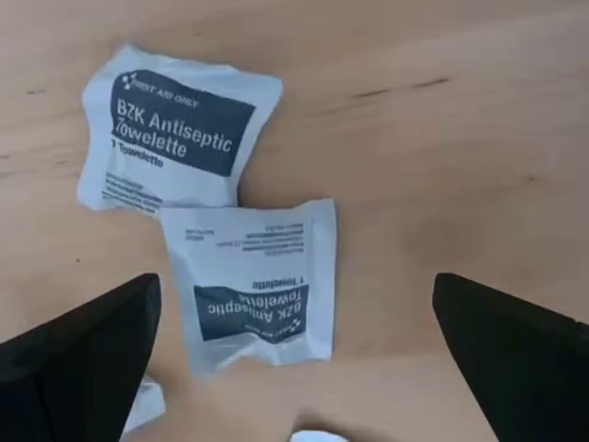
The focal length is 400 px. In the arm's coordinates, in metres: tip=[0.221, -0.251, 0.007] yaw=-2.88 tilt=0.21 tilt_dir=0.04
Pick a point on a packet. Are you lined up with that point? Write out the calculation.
Packet: pixel (253, 257)
Spot straight below the gripper: (306, 280)
Gap right in the image: about -0.015 m
Gap up in the image: about 0.008 m
Image right, in the arm's axes = (cos(yaw), sin(yaw)) = (cos(-2.88), sin(-2.88)) = (-0.966, -0.259)
Image up, in the arm's axes = (-sin(yaw), cos(yaw)) = (0.259, -0.966)
Move = gap right * image right + gap up * image up = -0.015 * (-0.966, -0.259) + 0.008 * (0.259, -0.966) = (0.017, -0.004) m
New position = tip + move = (0.221, -0.251) + (0.017, -0.004) = (0.238, -0.255) m
Length of the move = sqrt(0.017^2 + (-0.004)^2) = 0.017 m
Lined up (within 0.02 m)? 0.017 < 0.02, so yes
